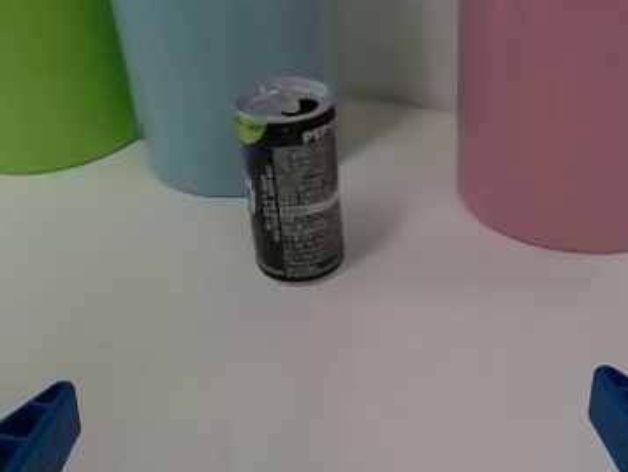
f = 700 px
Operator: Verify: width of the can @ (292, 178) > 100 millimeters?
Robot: No.
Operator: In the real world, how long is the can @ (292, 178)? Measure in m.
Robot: Best guess, 0.112 meters.
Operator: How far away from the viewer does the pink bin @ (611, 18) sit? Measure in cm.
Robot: Somewhere near 32.5 centimeters.
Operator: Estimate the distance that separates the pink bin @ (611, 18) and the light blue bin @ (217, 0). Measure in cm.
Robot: 21.8 centimeters or so.
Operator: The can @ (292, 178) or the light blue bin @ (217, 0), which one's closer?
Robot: The can is closer.
